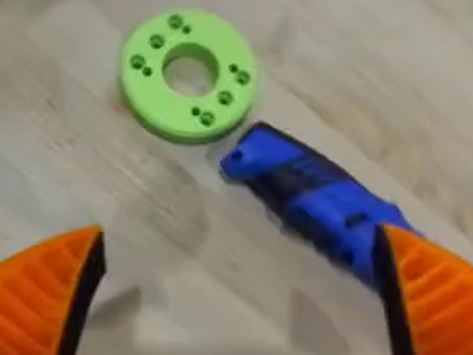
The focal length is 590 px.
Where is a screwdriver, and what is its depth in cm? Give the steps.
Position in the image: (321, 211)
Endpoints: (294, 231), (338, 167)
Apparent size = sqrt((338 - 294)^2 + (231 - 167)^2) = 78 px
True size ≈ 5.0 cm
Depth = focal length * true size / apparent size = 590 * 5.0 / 78 = 37.8 cm
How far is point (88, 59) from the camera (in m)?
0.392
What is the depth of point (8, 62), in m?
0.381
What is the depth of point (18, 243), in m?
0.363
